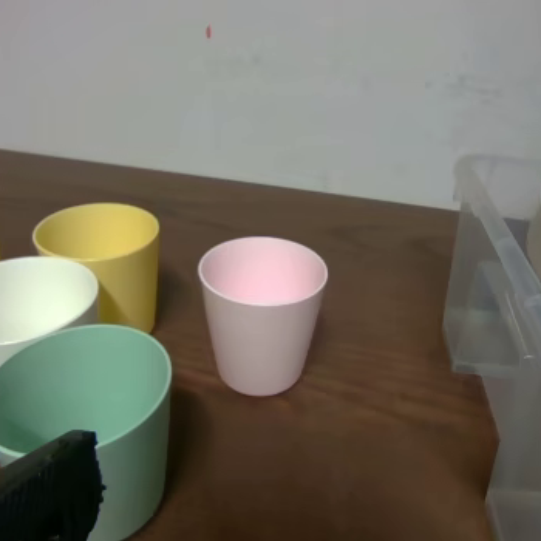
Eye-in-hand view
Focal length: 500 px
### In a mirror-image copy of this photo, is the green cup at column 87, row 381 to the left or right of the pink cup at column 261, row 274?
Right

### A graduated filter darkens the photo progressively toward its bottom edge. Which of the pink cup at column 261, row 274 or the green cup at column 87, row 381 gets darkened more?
The green cup

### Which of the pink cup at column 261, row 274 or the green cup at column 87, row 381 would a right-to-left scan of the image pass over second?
The green cup

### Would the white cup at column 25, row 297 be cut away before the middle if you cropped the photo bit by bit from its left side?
Yes

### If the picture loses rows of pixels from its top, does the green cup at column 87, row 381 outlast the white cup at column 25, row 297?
Yes

